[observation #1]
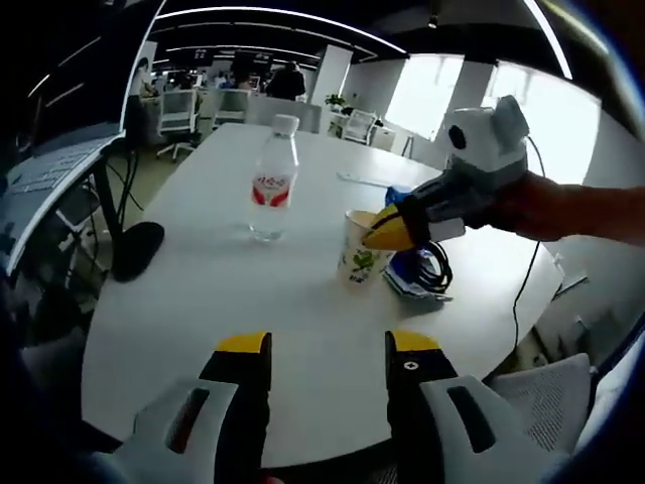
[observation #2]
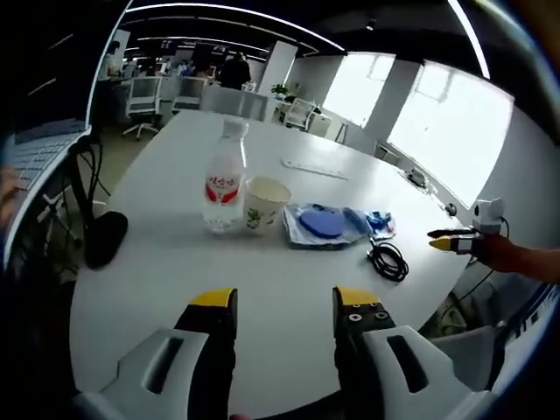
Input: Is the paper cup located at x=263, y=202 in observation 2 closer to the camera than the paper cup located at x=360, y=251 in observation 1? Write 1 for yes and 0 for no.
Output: 0
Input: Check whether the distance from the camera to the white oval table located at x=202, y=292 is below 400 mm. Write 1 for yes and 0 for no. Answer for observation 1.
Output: 1
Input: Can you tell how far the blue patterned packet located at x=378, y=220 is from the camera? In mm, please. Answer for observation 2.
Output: 468
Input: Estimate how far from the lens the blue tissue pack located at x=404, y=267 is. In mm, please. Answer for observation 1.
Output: 312
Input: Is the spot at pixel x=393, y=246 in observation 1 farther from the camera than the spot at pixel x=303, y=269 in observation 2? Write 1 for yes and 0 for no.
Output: 0
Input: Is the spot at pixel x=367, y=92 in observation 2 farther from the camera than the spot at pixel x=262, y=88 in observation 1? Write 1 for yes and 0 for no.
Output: 1
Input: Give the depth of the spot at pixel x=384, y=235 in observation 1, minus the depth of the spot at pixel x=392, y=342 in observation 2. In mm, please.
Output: 140
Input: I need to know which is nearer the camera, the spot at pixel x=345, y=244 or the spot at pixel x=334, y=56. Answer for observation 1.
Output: spot at pixel x=345, y=244
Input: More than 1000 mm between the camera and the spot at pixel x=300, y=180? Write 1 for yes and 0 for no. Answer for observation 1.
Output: 0
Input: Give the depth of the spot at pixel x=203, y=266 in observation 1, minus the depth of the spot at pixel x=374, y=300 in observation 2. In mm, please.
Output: 145
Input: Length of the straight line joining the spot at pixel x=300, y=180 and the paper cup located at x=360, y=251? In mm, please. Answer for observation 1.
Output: 331
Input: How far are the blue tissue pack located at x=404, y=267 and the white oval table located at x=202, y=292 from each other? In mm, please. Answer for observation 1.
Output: 282
